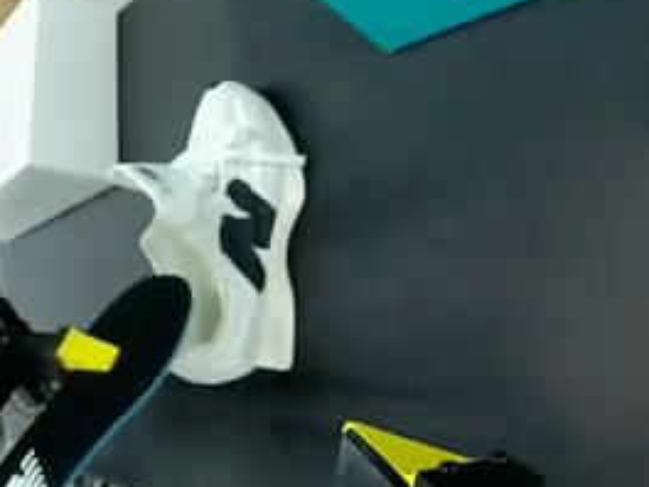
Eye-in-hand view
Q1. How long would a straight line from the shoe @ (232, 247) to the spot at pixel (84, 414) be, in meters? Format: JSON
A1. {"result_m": 0.188}

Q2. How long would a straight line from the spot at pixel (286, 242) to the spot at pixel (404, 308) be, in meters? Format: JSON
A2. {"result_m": 0.129}

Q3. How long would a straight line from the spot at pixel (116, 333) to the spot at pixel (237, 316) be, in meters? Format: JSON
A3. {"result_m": 0.101}

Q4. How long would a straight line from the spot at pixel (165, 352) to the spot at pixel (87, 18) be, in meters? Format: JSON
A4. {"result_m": 0.573}

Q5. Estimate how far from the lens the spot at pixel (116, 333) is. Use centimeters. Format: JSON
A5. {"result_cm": 36.8}

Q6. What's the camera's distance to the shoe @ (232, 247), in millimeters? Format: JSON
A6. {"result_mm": 433}

